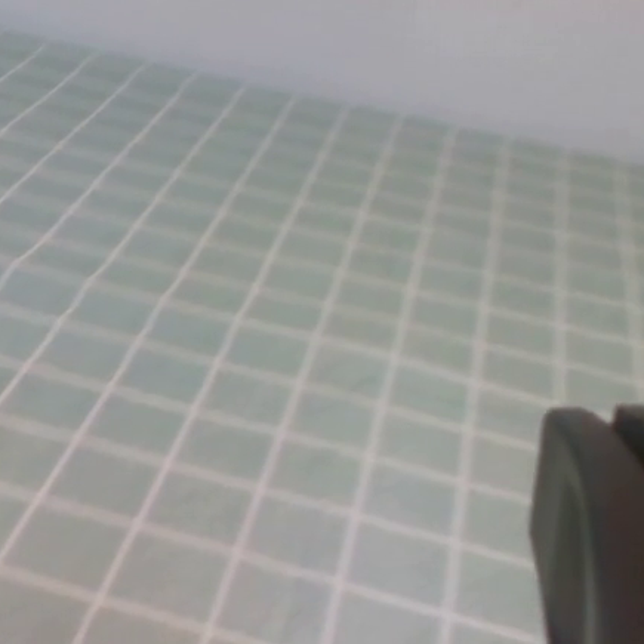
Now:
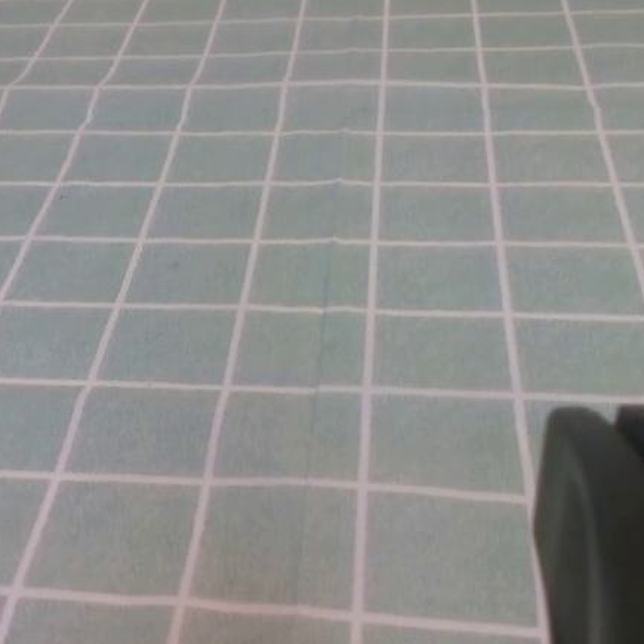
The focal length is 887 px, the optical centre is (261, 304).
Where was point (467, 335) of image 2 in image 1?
[414, 626]
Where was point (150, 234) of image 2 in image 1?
[175, 459]
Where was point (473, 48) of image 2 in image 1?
[474, 341]
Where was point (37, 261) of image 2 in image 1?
[79, 462]
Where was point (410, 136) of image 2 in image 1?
[406, 417]
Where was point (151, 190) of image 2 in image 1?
[184, 415]
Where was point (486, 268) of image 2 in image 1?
[442, 565]
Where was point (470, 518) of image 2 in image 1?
out of view
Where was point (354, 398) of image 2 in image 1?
out of view
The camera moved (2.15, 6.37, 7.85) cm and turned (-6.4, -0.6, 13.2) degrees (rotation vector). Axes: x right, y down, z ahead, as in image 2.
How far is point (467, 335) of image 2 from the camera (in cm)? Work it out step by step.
In image 1: (414, 626)
Lens distortion: small
Without the rotation = (414, 626) rotated by (6.4, 0.6, -13.2) degrees = (475, 477)
Shift in y = 477 − 335 = 142 px
Pixels from centre = 477 − 304 = 173 px
Depth = (focal length × move down − pixels from centre × move ahead) ÷ shift = (887 × 6.37 − 173 × 7.85) ÷ 142 = (5650.19 − 1358.05) ÷ 142 = 4292.14 ÷ 142 = 30.2 cm
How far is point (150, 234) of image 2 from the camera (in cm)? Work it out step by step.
In image 1: (175, 459)
Lens distortion: small
Without the rotation = (175, 459) rotated by (6.4, 0.6, -13.2) degrees = (211, 373)
Shift in y = 373 − 234 = 139 px
Pixels from centre = 373 − 304 = 69 px
Depth = (focal length × move down − pixels from centre × move ahead) ÷ shift = (887 × 6.37 − 69 × 7.85) ÷ 139 = (5650.19 − 541.65) ÷ 139 = 5108.54 ÷ 139 = 36.8 cm
